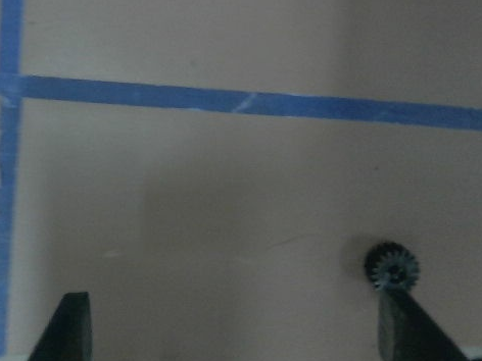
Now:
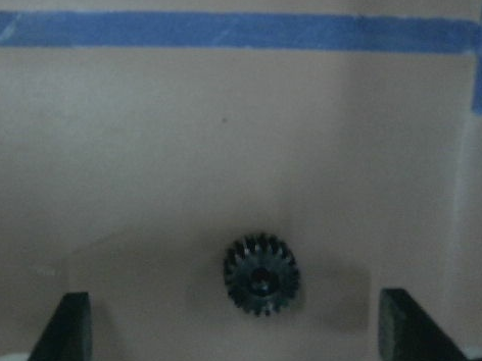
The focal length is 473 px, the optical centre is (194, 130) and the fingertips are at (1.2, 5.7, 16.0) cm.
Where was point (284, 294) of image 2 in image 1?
[408, 282]
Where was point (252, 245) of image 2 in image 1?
[389, 250]
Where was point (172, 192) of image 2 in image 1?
[336, 212]
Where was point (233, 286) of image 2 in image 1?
[378, 275]
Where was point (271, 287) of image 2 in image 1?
[400, 277]
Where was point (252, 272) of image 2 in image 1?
[390, 267]
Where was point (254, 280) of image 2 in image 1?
[390, 272]
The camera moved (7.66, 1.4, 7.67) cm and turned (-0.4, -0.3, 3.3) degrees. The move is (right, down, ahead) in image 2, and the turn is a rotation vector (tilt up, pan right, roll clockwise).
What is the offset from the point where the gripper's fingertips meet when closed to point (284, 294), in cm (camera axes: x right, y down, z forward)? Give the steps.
Match in image 1: (408, 282)
Lens distortion: small
Without the rotation = (408, 282) rotated by (0.4, 0.3, -3.3) degrees = (419, 266)
Parallax in x = 419 - 284 = 135 px
Pixels from centre = 419 - 194 = 225 px
Depth = (focal length * move right - pixels from centre * move ahead) / parallax = (473 * 7.66 - 225 * 7.67) / 135 = (3623.18 - 1725.75) / 135 = 1897.43 / 135 = 14.1 cm
Right of the camera = (x - centre x) * depth / focal length = (284 - 194) * 14.1 / 473 = 2.7 cm
Down from the camera = (y - centre y) * depth / focal length = (294 - 130) * 14.1 / 473 = 4.9 cm
From the fingertips = (right, down, depth) - fingertips = (2.7, 4.9, 14.1) - (1.2, 5.7, 16.0) = (1.5, -0.8, -1.9) cm
If I closed now, would that point be between the fingertips? maybe
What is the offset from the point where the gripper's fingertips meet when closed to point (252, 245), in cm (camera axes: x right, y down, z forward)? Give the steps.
Match in image 1: (389, 250)
Lens distortion: small
Without the rotation = (389, 250) rotated by (0.4, 0.3, -3.3) degrees = (398, 235)
Parallax in x = 398 - 252 = 146 px
Pixels from centre = 398 - 194 = 204 px
Depth = (focal length * move right - pixels from centre * move ahead) / parallax = (473 * 7.66 - 204 * 7.67) / 146 = (3623.18 - 1564.68) / 146 = 2058.5 / 146 = 14.1 cm
Right of the camera = (x - centre x) * depth / focal length = (252 - 194) * 14.1 / 473 = 1.7 cm
Down from the camera = (y - centre y) * depth / focal length = (245 - 130) * 14.1 / 473 = 3.4 cm
From the fingertips = (right, down, depth) - fingertips = (1.7, 3.4, 14.1) - (1.2, 5.7, 16.0) = (0.5, -2.3, -1.9) cm
If I closed now, would that point be between the fingertips? no
